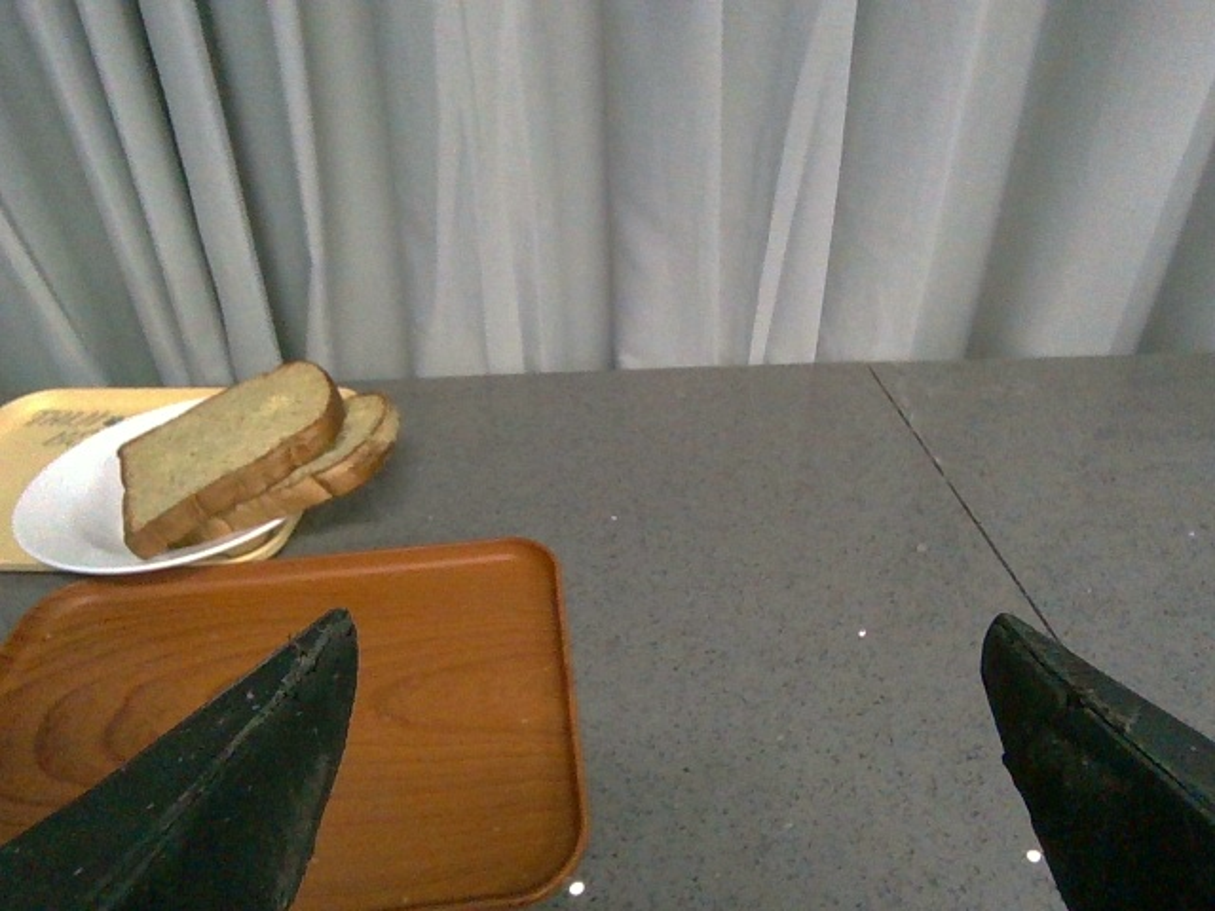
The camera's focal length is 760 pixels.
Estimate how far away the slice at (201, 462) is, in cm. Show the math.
Physical size ≈ 14.7 cm
Edges: (123, 509), (334, 384)
Size in pixels = √((334 − 123)² + (509 − 384)²) = 245 px
Distance from the camera = focal length × physical size ÷ size in pixels = 760 × 14.7 ÷ 245 = 45.6 cm
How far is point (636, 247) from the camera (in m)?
0.618
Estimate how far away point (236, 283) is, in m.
0.632
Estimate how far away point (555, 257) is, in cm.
64.4
